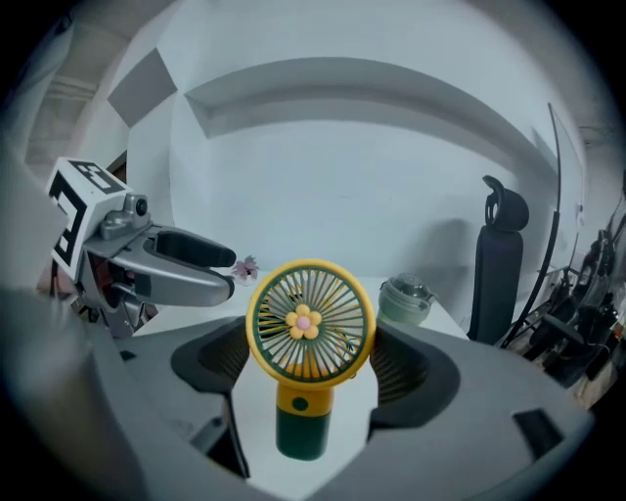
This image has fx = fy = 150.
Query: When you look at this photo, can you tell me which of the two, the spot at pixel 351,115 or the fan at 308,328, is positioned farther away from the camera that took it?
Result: It would be the spot at pixel 351,115.
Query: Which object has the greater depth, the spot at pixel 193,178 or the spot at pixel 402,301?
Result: It would be the spot at pixel 193,178.
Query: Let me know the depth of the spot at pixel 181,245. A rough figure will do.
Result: Approximately 135 mm.
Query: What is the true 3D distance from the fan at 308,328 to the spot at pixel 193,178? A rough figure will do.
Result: It's about 682 mm.
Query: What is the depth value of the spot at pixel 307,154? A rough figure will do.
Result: Roughly 483 mm.
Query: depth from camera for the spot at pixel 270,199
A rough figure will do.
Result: Somewhere near 543 mm.
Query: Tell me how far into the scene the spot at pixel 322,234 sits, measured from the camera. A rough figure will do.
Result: I'd estimate 568 mm.
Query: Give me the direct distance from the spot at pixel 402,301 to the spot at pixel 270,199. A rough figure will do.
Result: It's about 531 mm.
